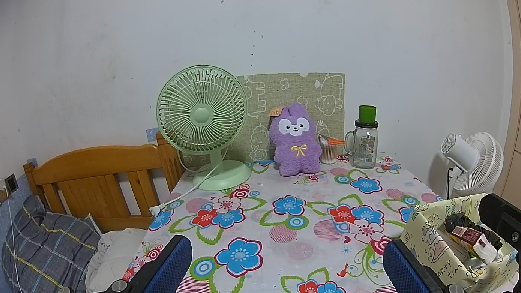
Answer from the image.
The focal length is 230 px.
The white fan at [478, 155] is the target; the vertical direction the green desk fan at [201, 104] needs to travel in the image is down.
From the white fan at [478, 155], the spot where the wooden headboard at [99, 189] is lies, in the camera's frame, 1501 mm left, 135 mm down and 24 mm forward.
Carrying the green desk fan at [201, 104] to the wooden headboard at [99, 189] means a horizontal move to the left in the frame.
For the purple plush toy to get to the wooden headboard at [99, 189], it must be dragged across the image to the left.
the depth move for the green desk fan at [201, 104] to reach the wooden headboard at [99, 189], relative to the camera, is farther
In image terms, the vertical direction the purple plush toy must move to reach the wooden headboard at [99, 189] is down.
